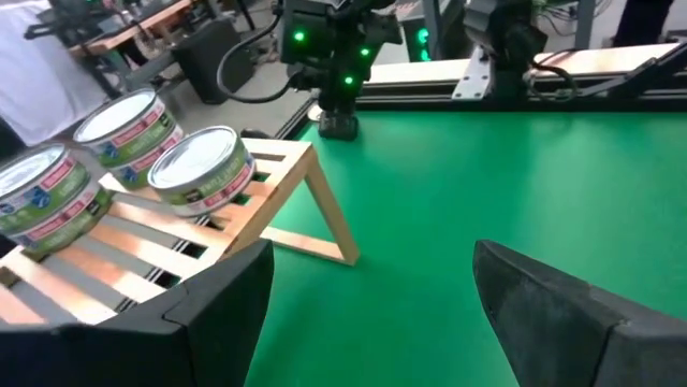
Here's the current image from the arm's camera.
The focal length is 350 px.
How wide is the tin at (201, 172) from the gripper's point of view?
a. 7.7 cm
b. 5.2 cm
a

Find the distance between the tin at (201, 172) and the camera.
a. 27.0 cm
b. 49.4 cm
c. 14.7 cm
d. 8.0 cm
a

